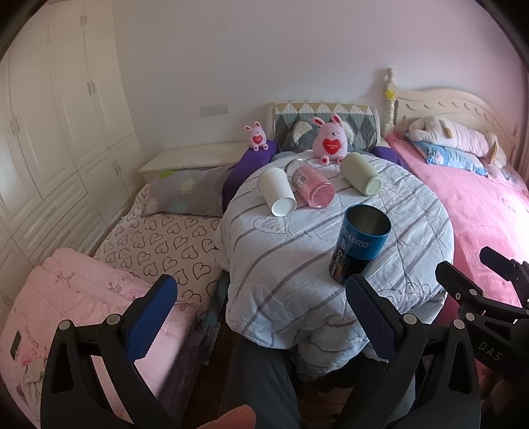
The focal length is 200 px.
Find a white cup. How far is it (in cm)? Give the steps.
Location: (272, 182)
Edges: (266, 170), (288, 214)
Span in the image = sqrt((288 - 266)^2 + (214 - 170)^2) = 49 px
True span: about 10.9 cm
Distance from the camera = focal length * true span / span in the image = 200 * 10.9 / 49 = 44.5 cm
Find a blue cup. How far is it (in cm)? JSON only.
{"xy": [355, 261], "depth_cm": 24.5}
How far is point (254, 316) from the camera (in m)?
0.352
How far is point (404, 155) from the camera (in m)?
0.961
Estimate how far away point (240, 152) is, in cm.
141.4
